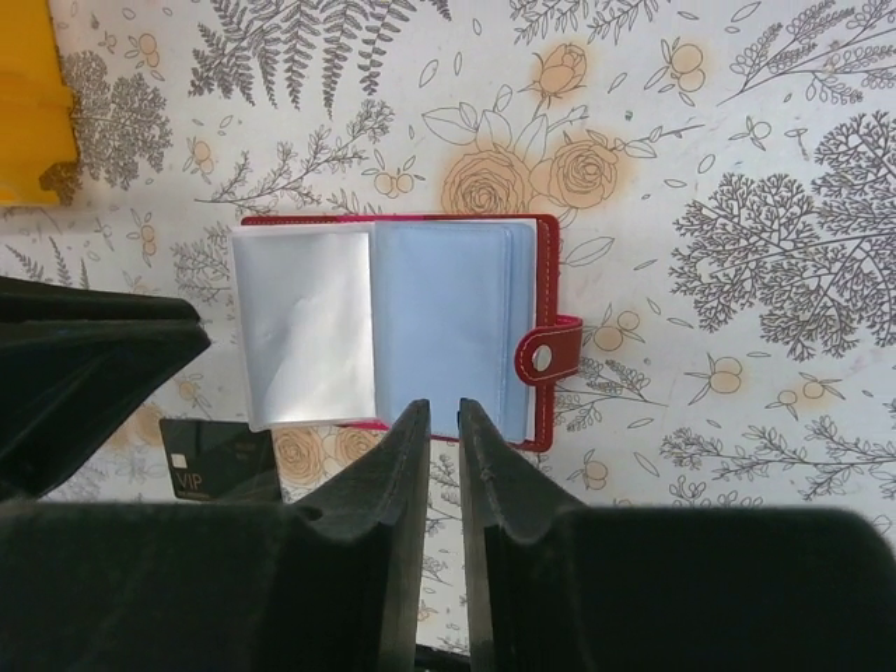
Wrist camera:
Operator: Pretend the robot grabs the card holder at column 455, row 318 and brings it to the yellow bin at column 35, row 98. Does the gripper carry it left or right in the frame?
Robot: left
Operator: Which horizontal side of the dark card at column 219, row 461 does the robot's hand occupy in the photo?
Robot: right
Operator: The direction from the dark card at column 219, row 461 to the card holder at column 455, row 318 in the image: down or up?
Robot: up
